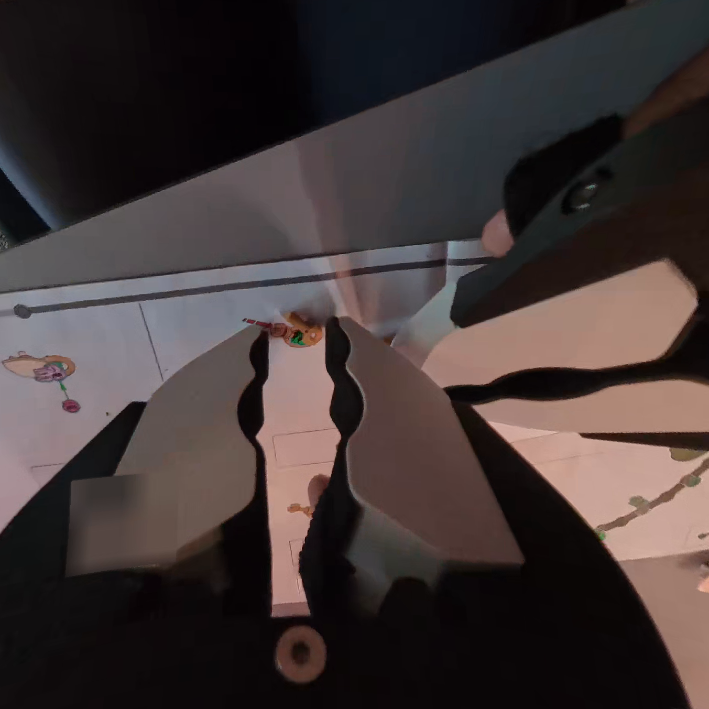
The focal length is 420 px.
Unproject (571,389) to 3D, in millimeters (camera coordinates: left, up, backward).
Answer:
(-53, -9, -113)

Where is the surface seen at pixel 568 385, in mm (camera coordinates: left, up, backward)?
(-53, -8, -114)

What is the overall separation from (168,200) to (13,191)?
0.265 metres

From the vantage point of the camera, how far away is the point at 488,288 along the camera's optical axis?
8.9 cm

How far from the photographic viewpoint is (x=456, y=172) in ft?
0.427

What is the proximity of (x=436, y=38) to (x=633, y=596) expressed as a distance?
24.1 cm

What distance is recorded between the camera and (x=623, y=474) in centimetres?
20.6

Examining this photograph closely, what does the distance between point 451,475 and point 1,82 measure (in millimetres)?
263

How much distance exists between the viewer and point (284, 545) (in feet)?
0.626

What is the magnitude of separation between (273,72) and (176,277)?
16.2cm

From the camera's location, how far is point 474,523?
0.071 meters

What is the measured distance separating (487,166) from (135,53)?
17.5 centimetres

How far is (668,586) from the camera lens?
0.845 ft

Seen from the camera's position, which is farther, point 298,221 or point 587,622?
point 298,221

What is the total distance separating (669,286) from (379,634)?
7.1 cm

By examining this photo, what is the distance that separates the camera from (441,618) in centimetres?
6.4

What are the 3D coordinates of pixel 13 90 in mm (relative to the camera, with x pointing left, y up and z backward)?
(165, 128, -187)

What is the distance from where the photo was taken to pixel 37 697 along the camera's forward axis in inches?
1.61

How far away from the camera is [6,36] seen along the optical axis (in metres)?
0.174
